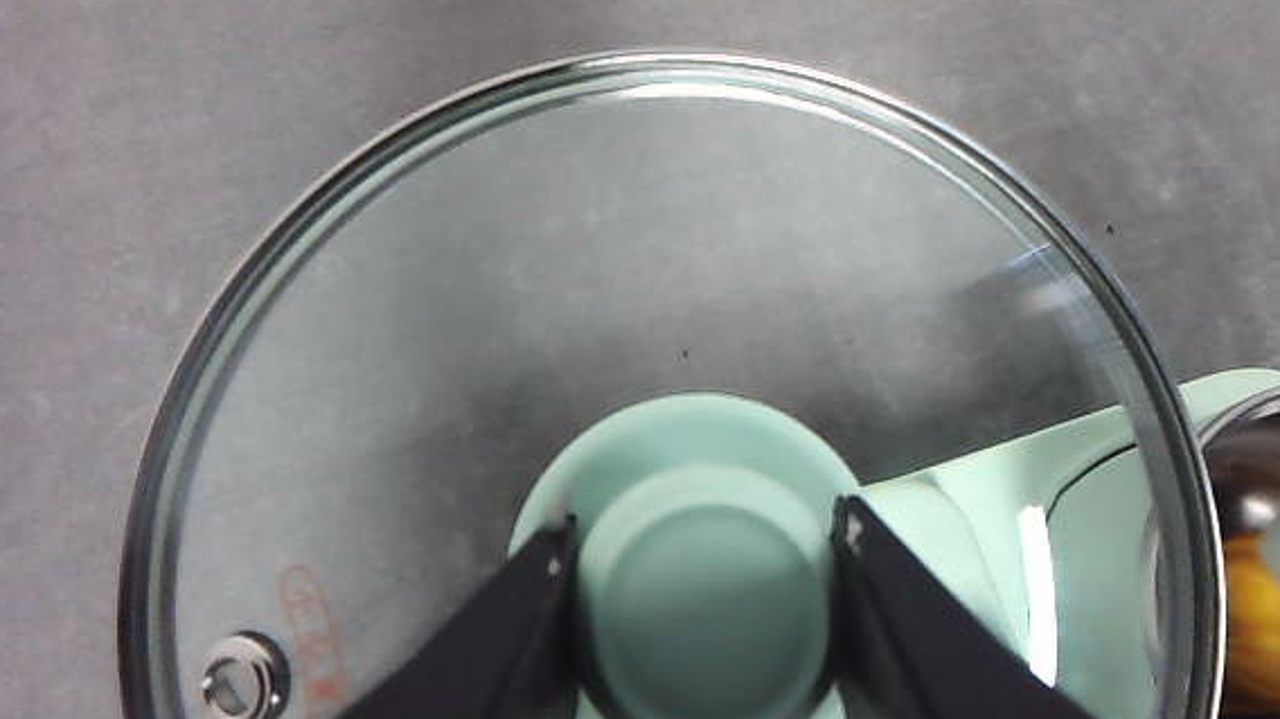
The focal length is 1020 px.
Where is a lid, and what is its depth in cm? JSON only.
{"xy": [582, 242], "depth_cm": 47.9}
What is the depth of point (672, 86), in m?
0.159
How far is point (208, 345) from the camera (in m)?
0.146
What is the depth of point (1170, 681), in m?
0.150
